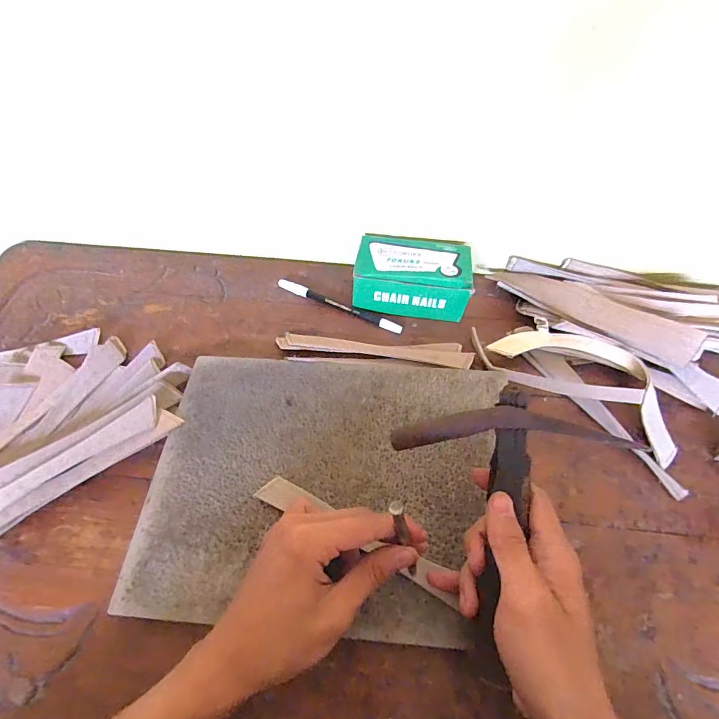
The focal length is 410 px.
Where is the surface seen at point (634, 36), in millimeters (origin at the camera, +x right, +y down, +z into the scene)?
(389, -456, 585)

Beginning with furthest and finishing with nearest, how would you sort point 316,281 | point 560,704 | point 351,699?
point 316,281
point 351,699
point 560,704

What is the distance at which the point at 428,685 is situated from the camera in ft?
0.891

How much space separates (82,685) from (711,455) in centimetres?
51.5

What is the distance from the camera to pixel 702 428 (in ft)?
1.242

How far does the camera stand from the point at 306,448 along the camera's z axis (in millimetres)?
345

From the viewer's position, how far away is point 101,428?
340mm

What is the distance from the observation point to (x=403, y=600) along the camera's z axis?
11.17 inches

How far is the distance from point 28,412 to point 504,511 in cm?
40.0

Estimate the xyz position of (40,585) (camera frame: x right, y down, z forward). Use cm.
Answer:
(-22.9, 16.2, 29.8)

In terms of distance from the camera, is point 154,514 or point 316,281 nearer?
point 154,514

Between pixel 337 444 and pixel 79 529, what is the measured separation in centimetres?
20.8

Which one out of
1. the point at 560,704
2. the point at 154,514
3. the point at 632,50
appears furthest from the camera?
the point at 632,50

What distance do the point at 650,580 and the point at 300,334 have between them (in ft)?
1.179

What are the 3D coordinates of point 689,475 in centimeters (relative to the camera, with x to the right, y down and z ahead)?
(28.5, 10.0, 35.8)

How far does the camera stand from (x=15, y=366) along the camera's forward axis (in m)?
0.387

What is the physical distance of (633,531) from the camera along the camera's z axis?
12.98 inches

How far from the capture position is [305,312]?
0.450m

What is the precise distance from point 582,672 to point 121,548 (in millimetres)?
309

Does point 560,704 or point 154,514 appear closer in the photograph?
point 560,704

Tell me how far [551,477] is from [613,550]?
66 millimetres

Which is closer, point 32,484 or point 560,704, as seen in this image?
point 560,704

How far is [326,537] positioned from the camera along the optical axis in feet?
0.794
